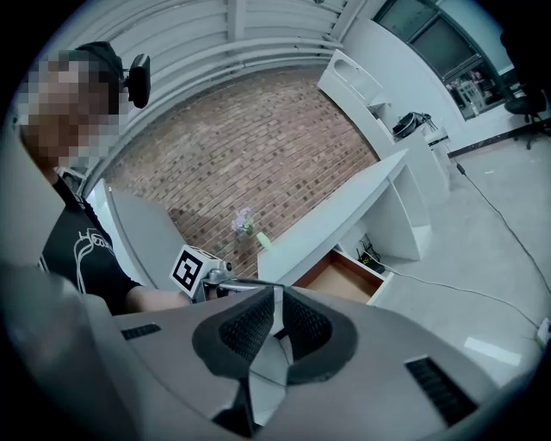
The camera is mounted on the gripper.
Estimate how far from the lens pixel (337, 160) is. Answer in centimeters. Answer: Looks like 123.7 cm.
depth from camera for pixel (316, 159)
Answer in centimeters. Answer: Depth: 118.7 cm.
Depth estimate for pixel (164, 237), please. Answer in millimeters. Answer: Approximately 657 mm.
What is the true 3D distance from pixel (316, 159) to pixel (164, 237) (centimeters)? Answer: Straight line: 139.7 cm.
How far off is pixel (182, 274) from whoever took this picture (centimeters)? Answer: Its depth is about 18.1 cm.
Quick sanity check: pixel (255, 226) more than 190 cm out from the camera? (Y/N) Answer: N
